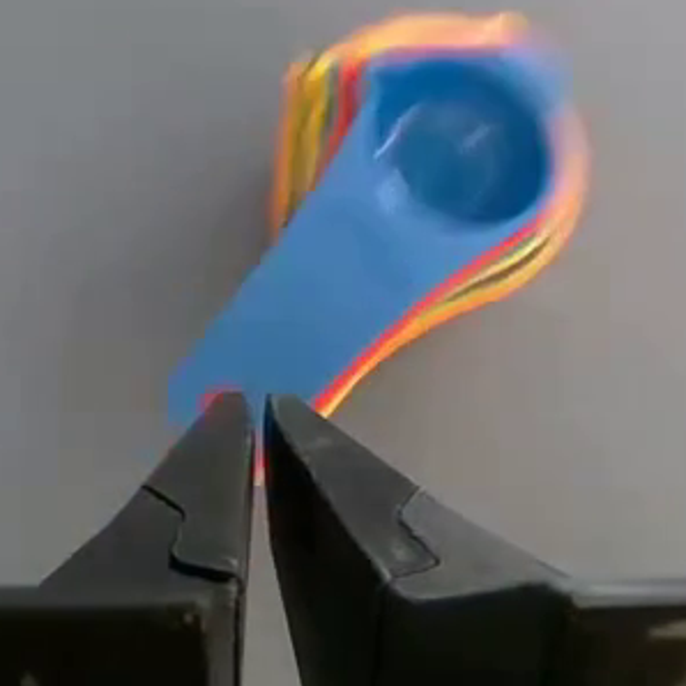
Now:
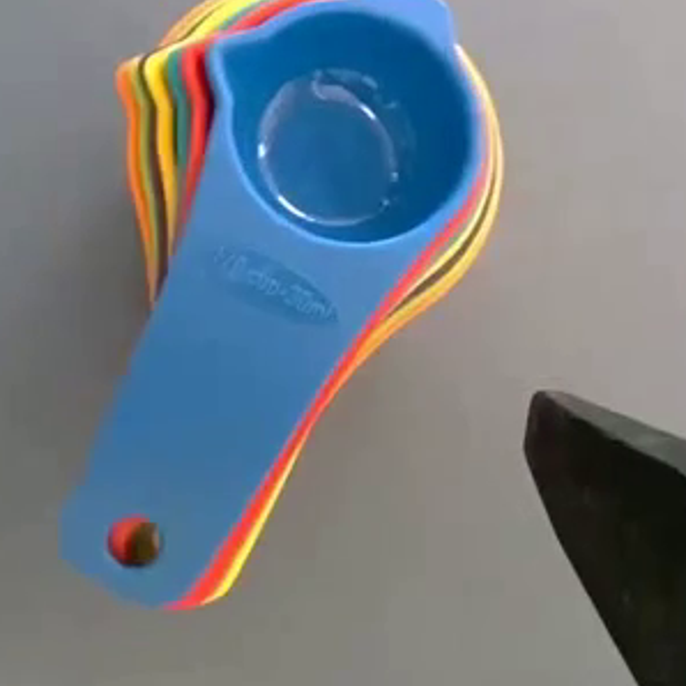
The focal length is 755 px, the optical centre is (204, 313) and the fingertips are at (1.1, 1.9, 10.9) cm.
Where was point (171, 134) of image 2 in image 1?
[318, 123]
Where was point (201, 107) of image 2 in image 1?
[346, 108]
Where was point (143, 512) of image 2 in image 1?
[231, 388]
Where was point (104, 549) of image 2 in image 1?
[197, 408]
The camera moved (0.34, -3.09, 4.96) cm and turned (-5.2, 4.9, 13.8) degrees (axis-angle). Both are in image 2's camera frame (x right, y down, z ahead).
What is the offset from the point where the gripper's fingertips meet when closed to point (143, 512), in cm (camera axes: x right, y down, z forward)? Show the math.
Same point in image 1: (231, 388)
Lens distortion: small
Corrected for the turn = (231, 388) rotated by (5.2, -4.9, -13.8) degrees = (176, 319)
Parallax in y = 319 - 512 = -193 px
Pixels from centre = 319 - 313 = 6 px
Depth = (focal length * move down - pixels from centre * move ahead) / parallax = (755 * (-3.09) - 6 * 4.96) / (-193) = (-2332.95 - 29.76) / (-193) = -2362.71 / (-193) = 12.2 cm
Right of the camera = (x - centre x) * depth / focal length = (143 - 204) * 12.2 / 755 = -1.0 cm
Down from the camera = (y - centre y) * depth / focal length = (512 - 313) * 12.2 / 755 = 3.2 cm
From the fingertips = (right, down, depth) - fingertips = (-1.0, 3.2, 12.2) - (1.1, 1.9, 10.9) = (-2.1, 1.3, 1.3) cm
Between the fingers? maybe
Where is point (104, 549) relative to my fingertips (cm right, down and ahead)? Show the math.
Same point in image 1: (197, 408)
Lens distortion: small
Corrected for the turn = (197, 408) rotated by (5.2, -4.9, -13.8) degrees = (148, 346)
Parallax in y = 346 - 549 = -203 px
Pixels from centre = 346 - 313 = 33 px
Depth = (focal length * move down - pixels from centre * move ahead) / parallax = (755 * (-3.09) - 33 * 4.96) / (-203) = (-2332.95 - 163.68) / (-203) = -2496.63 / (-203) = 12.3 cm
Right of the camera = (x - centre x) * depth / focal length = (104 - 204) * 12.3 / 755 = -1.6 cm
Down from the camera = (y - centre y) * depth / focal length = (549 - 313) * 12.3 / 755 = 3.8 cm
From the fingertips = (right, down, depth) - fingertips = (-1.6, 3.8, 12.3) - (1.1, 1.9, 10.9) = (-2.7, 1.9, 1.4) cm
Between the fingers? no
